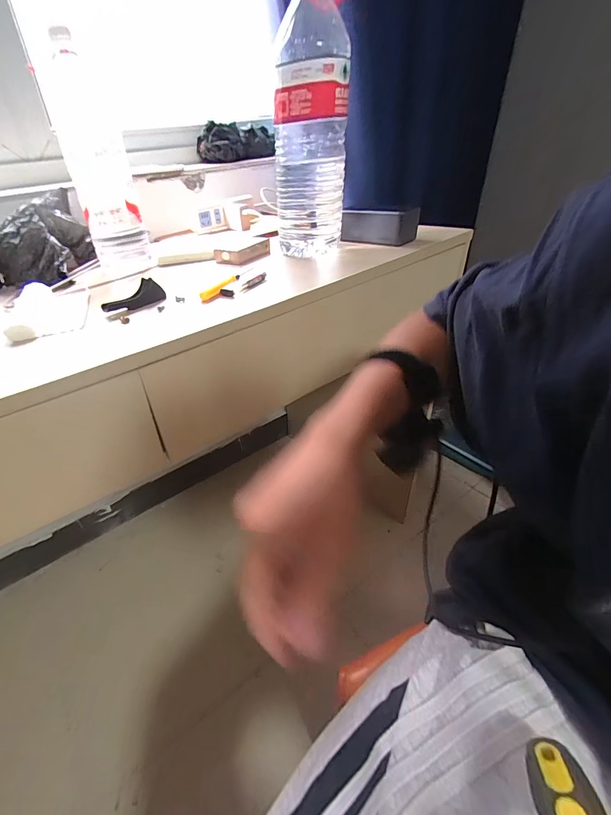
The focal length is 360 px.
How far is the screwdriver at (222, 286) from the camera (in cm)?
49.6
